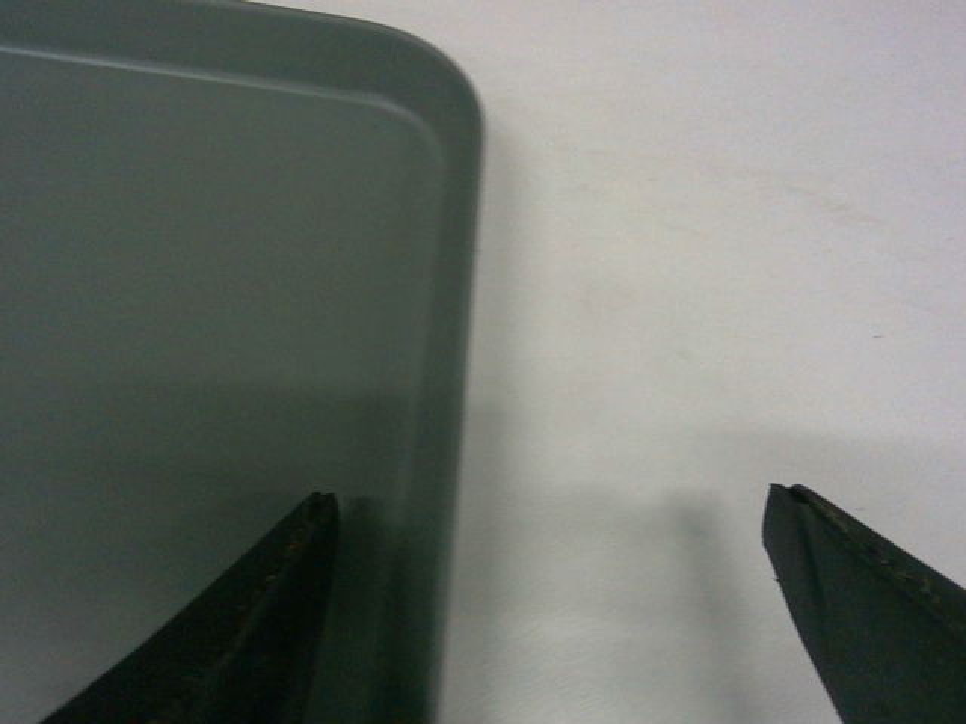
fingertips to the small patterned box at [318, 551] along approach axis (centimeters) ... not visible
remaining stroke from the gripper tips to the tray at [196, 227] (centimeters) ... 5.3
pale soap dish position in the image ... no pale soap dish visible
